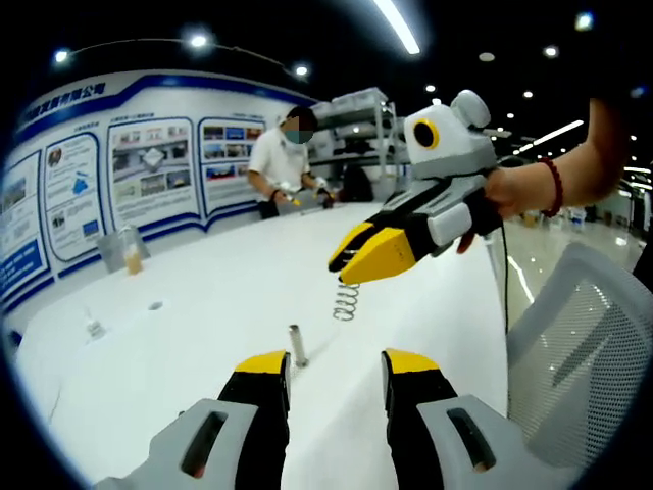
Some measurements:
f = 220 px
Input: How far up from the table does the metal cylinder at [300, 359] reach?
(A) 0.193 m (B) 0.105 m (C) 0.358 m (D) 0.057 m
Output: D
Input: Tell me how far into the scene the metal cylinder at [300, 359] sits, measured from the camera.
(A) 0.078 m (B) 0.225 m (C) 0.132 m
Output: B
